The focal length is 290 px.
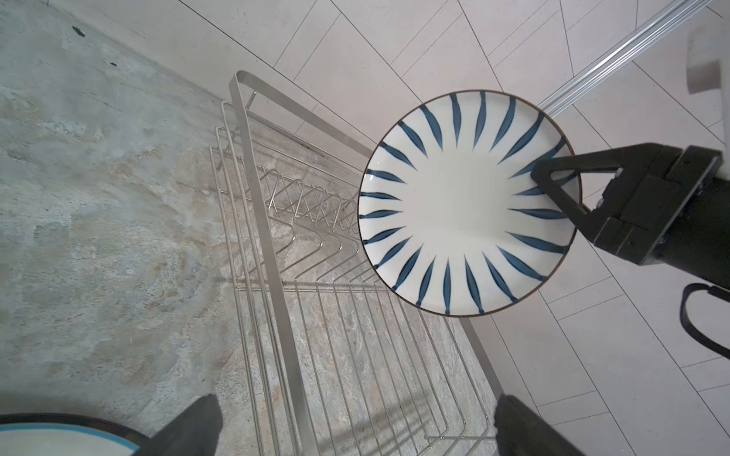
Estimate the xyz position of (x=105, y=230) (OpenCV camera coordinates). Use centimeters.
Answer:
(-21.3, 0.2, 23.3)

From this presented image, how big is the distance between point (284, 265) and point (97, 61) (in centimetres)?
28.7

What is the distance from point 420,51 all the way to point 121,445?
1.972ft

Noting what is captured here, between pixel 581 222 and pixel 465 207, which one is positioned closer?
pixel 581 222

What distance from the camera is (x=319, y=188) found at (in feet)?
1.689

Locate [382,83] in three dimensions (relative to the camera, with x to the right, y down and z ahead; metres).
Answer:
(0.030, -0.249, 0.558)

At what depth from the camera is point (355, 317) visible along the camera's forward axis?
1.331ft

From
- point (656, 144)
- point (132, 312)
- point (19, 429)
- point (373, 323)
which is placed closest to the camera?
point (19, 429)

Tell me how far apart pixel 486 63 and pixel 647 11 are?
13.43 inches

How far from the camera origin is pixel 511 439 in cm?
8.2

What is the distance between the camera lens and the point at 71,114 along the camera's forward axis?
264 millimetres

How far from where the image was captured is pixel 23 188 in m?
0.208

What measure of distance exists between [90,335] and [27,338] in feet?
0.098

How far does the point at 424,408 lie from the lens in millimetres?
417

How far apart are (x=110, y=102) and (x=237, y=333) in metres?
0.259

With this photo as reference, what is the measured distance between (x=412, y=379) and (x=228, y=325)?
11.28 inches

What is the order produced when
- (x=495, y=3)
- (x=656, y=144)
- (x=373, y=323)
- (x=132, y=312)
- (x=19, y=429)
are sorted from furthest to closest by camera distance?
(x=495, y=3) > (x=373, y=323) > (x=132, y=312) > (x=656, y=144) > (x=19, y=429)

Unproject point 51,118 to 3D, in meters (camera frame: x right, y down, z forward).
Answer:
(-0.271, -0.089, 0.249)

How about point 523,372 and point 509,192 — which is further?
point 523,372

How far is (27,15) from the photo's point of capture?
0.284 metres

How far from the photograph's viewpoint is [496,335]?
724mm

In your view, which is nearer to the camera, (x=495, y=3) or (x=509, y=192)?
(x=509, y=192)

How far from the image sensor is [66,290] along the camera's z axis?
0.194 metres
